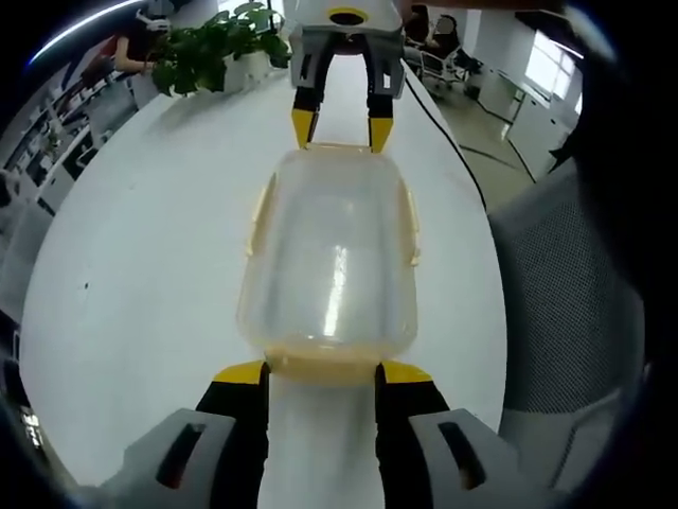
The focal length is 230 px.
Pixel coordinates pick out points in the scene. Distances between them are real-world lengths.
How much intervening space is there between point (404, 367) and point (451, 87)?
14.194 ft

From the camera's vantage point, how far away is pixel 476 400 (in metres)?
0.15

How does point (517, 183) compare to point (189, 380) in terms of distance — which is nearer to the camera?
point (189, 380)

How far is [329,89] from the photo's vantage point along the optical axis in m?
0.43

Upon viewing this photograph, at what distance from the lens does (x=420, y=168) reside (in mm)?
291

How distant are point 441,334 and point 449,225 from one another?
0.434 ft

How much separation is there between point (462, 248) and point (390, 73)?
0.20 m

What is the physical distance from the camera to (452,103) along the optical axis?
2216 mm

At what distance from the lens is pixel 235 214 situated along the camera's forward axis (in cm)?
24.7

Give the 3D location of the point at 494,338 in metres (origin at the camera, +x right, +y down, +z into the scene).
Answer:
(0.170, 0.085, 0.177)

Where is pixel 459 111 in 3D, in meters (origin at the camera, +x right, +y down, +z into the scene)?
(1.646, -1.863, 2.088)

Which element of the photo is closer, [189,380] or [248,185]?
[189,380]

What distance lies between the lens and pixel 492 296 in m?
0.20

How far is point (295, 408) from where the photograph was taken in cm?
15.4

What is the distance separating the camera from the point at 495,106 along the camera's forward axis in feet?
7.35

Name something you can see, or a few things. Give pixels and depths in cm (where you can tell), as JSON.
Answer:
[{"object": "white table", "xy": [137, 276]}, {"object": "container", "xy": [331, 260], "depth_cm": 19.3}]

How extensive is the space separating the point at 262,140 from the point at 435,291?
0.33m
